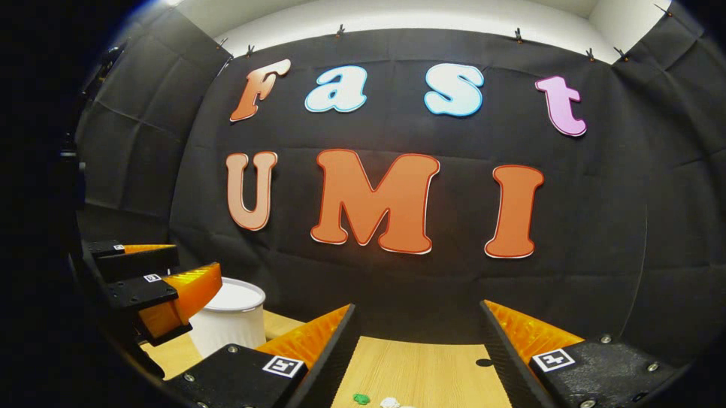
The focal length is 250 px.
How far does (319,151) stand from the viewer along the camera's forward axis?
0.791m

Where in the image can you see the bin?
(232, 312)

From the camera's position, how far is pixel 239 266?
829 millimetres

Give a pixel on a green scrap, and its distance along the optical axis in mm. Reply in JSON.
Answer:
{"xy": [361, 398], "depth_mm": 355}

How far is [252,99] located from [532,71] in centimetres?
113.2

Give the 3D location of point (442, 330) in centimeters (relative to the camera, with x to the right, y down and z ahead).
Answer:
(22.4, 42.8, 62.3)

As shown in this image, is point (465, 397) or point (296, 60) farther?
point (296, 60)

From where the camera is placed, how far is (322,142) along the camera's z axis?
0.792m

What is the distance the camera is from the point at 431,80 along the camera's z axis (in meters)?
0.721

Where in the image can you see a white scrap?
(390,403)

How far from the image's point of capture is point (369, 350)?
23.47 inches

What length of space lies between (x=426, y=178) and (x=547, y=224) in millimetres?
397

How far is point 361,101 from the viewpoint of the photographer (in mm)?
777

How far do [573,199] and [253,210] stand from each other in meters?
1.071

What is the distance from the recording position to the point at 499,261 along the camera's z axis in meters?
0.602

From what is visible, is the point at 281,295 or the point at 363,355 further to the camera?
the point at 281,295

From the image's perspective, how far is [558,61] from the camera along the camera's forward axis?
60.9 cm

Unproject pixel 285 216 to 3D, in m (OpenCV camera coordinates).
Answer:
(-0.260, 0.042, 0.799)

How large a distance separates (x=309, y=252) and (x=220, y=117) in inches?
32.73
